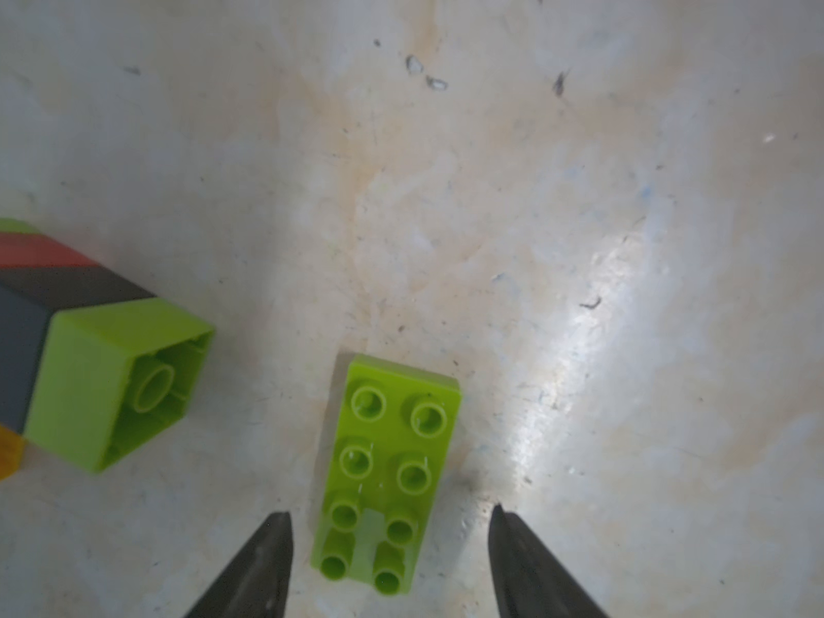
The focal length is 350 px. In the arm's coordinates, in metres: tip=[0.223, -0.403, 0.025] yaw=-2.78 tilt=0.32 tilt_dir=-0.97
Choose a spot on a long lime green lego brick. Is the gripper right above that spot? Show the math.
Long lime green lego brick: pixel (399, 406)
Where the gripper would land: (383, 523)
Error right in the image ≈ 0.005 m
Error up in the image ≈ 0.030 m
Image right, in the arm's axes = (cos(yaw), sin(yaw)) = (cos(-2.78), sin(-2.78)) = (-0.935, -0.354)
Image up, in the arm's axes = (-sin(yaw), cos(yaw)) = (0.354, -0.935)
Move = error right * image right + error up * image up = 0.005 * (-0.935, -0.354) + 0.030 * (0.354, -0.935) = (0.006, -0.030) m
New position = tip + move = (0.223, -0.403) + (0.006, -0.030) = (0.229, -0.433) m
Length of the move = sqrt(0.006^2 + (-0.030)^2) = 0.031 m
Lined up (within 0.02 m)? 0.031 >= 0.02, so no
